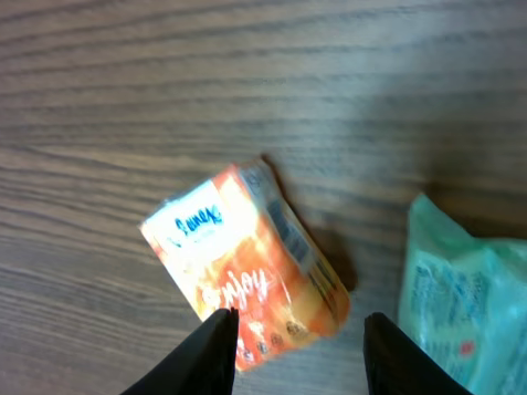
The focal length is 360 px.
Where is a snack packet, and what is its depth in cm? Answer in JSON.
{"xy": [231, 242], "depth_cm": 12.4}
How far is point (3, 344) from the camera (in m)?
0.220
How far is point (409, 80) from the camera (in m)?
0.128
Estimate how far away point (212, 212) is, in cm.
12.5
